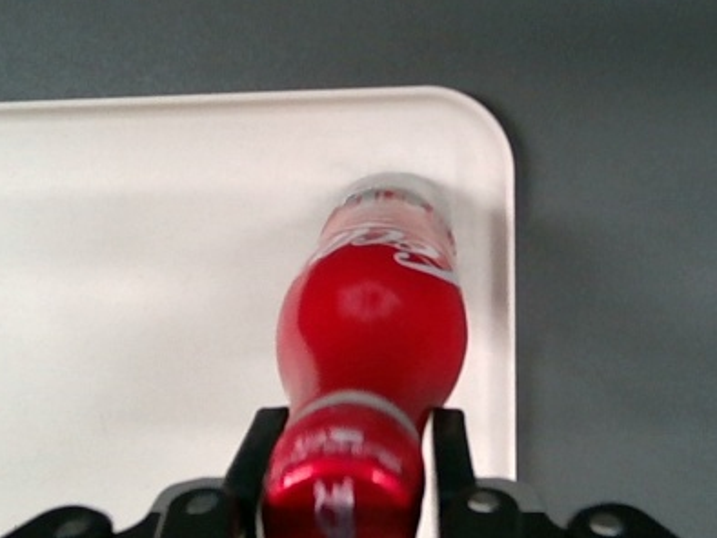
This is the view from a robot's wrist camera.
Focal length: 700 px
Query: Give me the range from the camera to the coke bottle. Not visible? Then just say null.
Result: Around 16.4 cm
